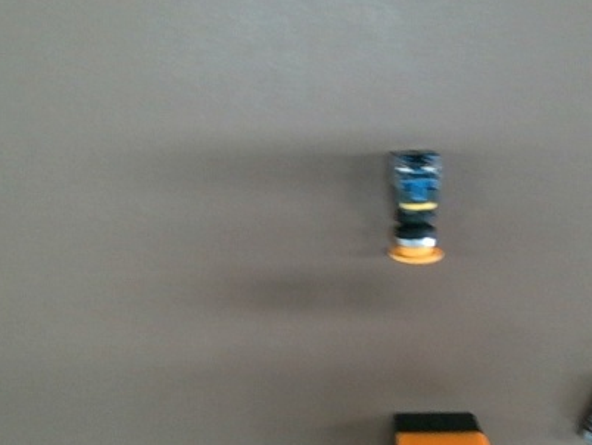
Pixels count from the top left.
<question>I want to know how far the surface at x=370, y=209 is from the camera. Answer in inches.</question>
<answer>17.4 inches</answer>
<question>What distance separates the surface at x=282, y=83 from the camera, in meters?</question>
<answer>0.424 meters</answer>
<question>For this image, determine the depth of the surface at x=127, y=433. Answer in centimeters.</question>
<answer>50.0 centimeters</answer>
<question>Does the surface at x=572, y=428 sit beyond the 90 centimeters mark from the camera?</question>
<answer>no</answer>
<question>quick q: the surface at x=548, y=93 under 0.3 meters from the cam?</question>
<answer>no</answer>
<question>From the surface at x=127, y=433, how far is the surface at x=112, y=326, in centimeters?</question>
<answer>10.4 centimeters</answer>
